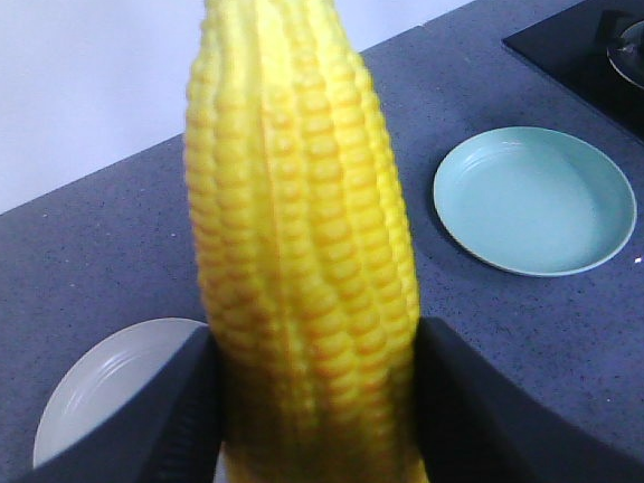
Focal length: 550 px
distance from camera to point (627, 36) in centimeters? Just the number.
70.6
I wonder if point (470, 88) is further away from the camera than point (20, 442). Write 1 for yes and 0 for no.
1
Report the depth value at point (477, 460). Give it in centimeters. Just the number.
8.2
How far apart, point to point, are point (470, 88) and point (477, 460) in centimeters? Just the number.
68.4
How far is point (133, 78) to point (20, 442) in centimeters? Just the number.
39.1
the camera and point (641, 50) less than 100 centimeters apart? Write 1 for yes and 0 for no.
1
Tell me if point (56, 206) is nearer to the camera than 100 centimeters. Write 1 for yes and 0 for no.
1
